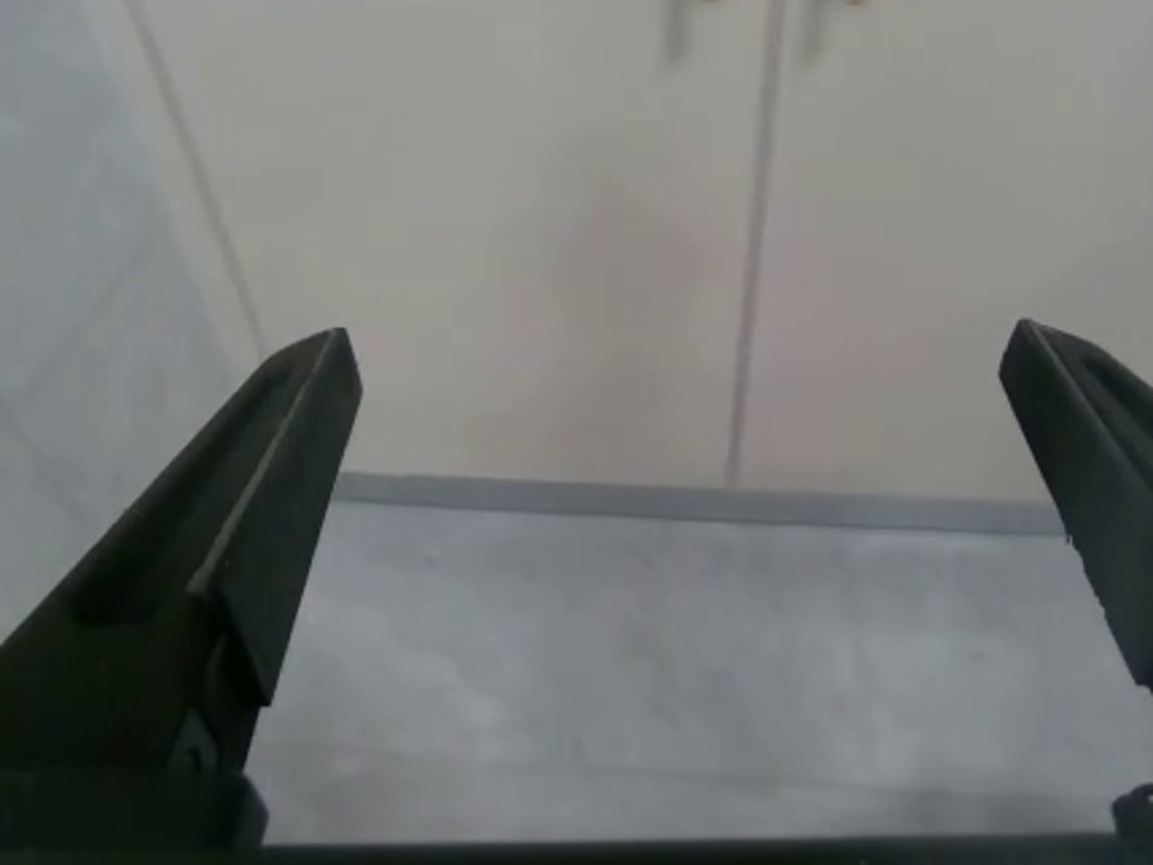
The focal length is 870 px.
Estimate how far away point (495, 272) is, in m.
0.662
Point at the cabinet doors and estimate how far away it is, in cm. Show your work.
Location: (571, 141)
Edge pixels: (219, 192), (751, 192)
Span in pixels = 751 - 219 = 532 px
Real span ≈ 38.3 cm
Distance = focal length * real span / span in pixels = 870 * 38.3 / 532 = 62.6 cm
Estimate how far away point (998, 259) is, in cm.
63.1
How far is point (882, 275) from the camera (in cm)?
64.7
